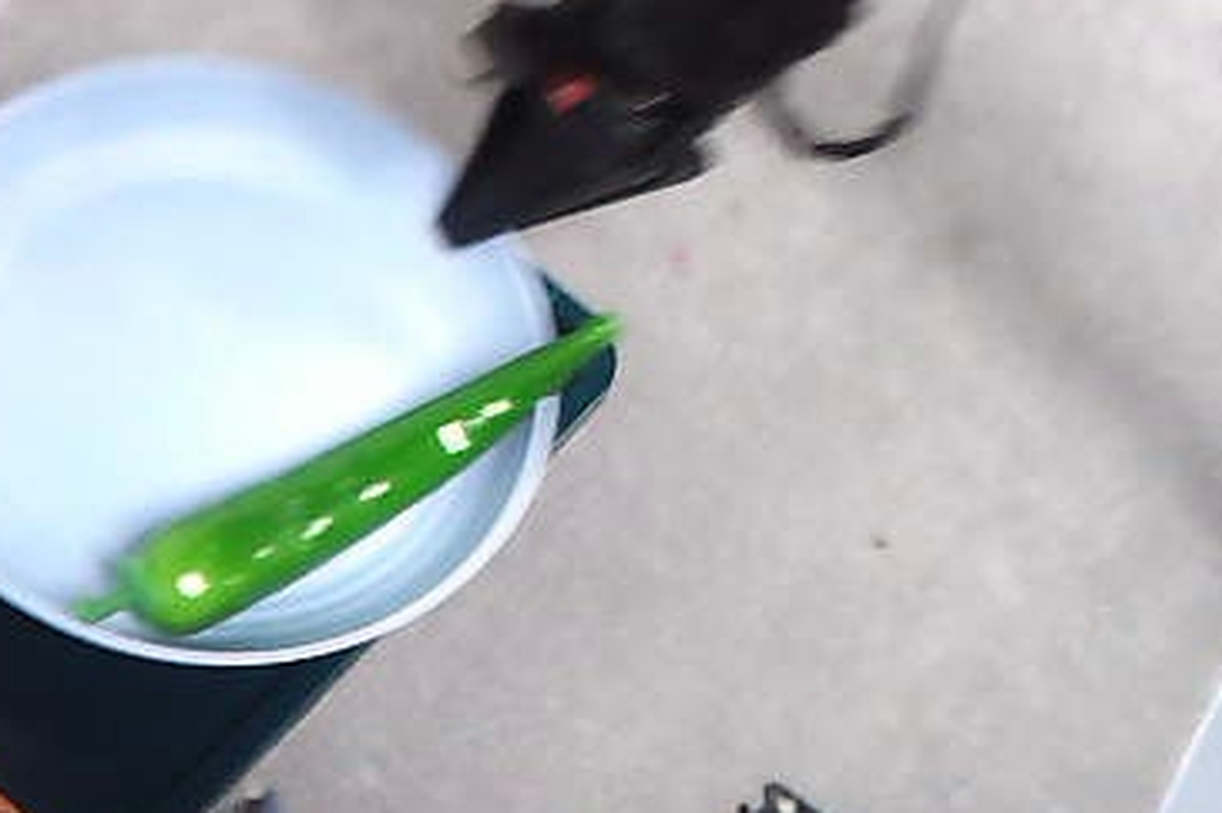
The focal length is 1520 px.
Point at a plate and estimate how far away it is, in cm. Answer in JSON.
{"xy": [129, 267], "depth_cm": 51.5}
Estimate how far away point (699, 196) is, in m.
0.597
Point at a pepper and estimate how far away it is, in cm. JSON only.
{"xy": [344, 492], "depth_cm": 46.8}
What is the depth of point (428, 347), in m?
0.523
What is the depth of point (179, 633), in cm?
44.4
